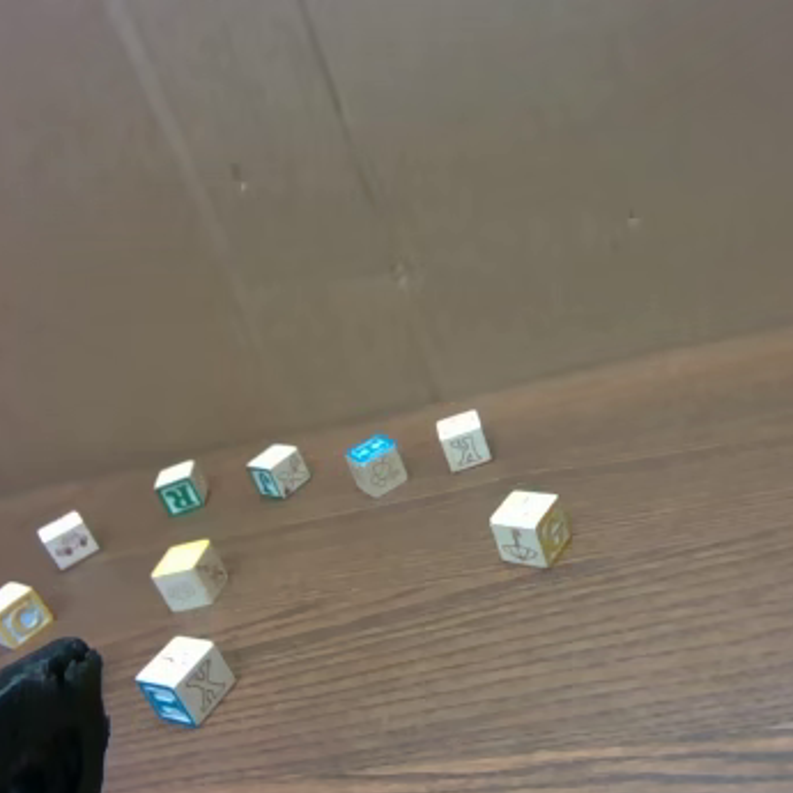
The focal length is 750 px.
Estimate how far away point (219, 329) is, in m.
0.661
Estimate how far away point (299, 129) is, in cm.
56.8
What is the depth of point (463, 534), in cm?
46.0
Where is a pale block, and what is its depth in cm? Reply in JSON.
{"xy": [185, 683], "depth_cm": 37.0}
